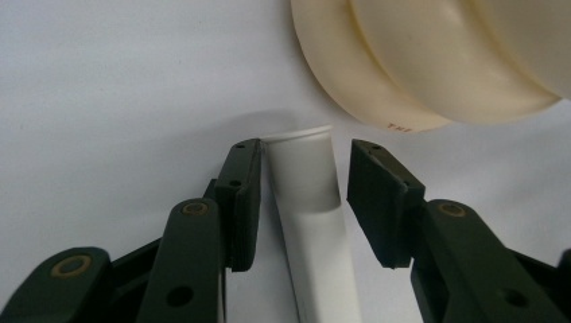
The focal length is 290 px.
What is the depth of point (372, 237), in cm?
8.6
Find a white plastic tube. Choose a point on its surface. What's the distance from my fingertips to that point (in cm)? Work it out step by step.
Where the fingertips would meet: pixel (311, 178), depth ≈ 11.2 cm
White plastic tube: pixel (298, 151), depth ≈ 8.5 cm
Ahead = object depth − fingertip depth = 8.5 − 11.2 = -2.7 cm
Right of the fingertips ≈ -0.7 cm
Down from the fingertips ≈ -0.9 cm
Total distance = √(ahead² + right² + down²) = √((-2.7)² + (-0.7)² + (-0.9)²) = 2.9 cm
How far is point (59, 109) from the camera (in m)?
0.085
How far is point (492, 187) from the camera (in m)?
0.180
